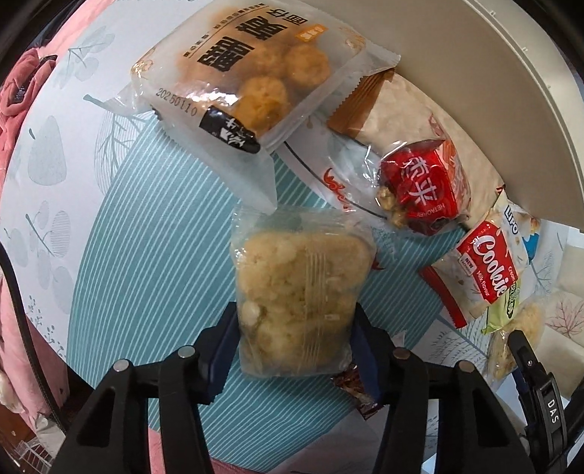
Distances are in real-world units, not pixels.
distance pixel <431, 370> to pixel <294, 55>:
13 cm
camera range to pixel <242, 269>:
9 cm
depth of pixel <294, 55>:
7 cm
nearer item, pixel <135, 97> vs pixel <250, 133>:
pixel <250, 133>
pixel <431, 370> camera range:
7 cm
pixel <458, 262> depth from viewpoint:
11 cm
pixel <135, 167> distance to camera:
11 cm
